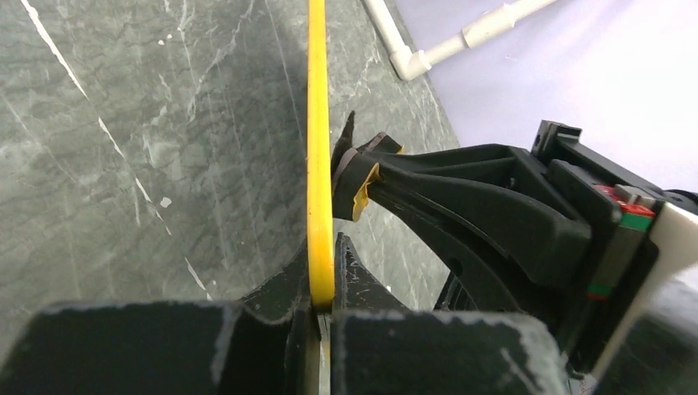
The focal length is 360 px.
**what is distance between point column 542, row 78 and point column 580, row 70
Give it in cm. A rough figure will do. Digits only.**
6

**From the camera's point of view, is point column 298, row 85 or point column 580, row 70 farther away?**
point column 580, row 70

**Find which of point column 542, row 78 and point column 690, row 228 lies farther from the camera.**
point column 542, row 78

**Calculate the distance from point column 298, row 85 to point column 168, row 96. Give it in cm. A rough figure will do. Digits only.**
15

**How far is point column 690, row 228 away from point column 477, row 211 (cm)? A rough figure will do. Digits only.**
6

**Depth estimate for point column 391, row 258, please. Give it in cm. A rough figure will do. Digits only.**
40

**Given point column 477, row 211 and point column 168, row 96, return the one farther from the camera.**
point column 168, row 96

